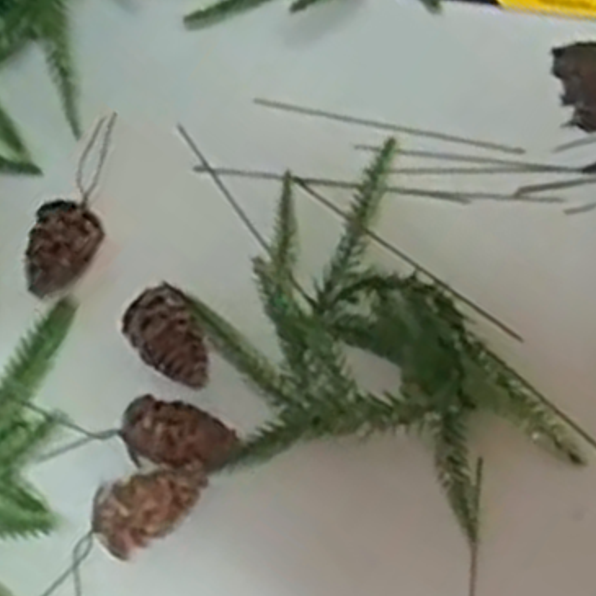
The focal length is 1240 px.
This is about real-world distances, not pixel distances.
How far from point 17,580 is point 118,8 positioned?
21.7 centimetres

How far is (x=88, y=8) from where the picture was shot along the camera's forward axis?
485 millimetres

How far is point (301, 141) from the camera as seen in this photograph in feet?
1.498

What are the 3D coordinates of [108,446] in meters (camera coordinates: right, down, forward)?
(-0.062, 0.049, 0.410)

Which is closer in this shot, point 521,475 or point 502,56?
point 521,475

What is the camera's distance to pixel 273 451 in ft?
1.338

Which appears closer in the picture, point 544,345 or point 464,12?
point 544,345

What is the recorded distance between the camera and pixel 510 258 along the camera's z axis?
0.432 meters

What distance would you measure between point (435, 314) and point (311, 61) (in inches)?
4.52

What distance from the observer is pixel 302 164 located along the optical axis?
0.453 meters

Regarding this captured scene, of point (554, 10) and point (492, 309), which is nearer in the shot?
point (492, 309)

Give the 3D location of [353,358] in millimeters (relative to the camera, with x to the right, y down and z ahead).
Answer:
(19, 21, 423)

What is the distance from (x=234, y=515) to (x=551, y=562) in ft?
0.337

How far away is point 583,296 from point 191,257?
13.8cm

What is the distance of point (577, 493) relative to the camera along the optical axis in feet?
1.298

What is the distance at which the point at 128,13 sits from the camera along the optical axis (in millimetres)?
482

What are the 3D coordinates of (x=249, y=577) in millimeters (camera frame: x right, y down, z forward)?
(-16, 89, 397)

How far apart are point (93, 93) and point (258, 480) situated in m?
0.163

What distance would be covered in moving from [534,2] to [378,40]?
0.062m

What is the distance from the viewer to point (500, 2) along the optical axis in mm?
472

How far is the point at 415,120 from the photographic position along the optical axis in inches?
17.90
